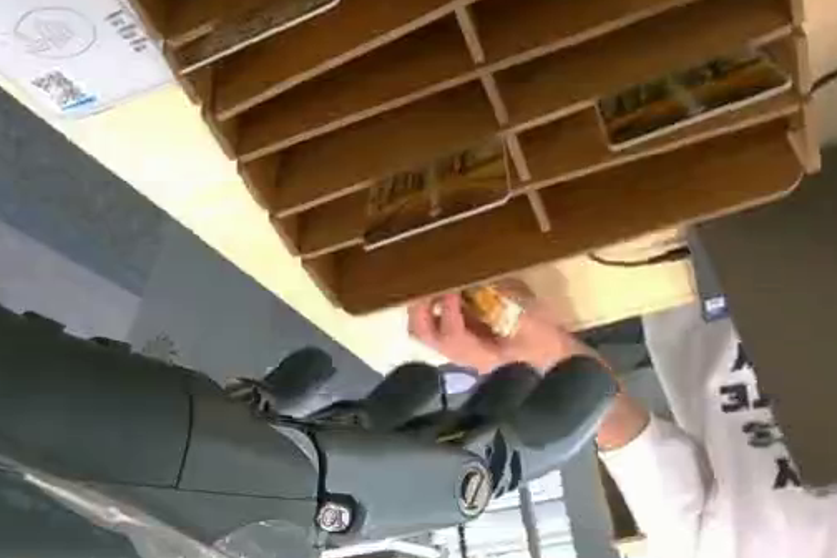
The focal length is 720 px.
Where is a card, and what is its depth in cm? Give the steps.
Pixel: (444, 191)
Opposite edges: (368, 217), (509, 167)
Size in the image = √((509 - 368)² + (217 - 167)²) = 150 px
Real size ≈ 5.4 cm
Depth = focal length × real size / size in the image = 720 × 5.4 / 150 = 25.9 cm
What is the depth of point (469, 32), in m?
0.240
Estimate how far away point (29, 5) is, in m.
0.290
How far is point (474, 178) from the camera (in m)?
0.251
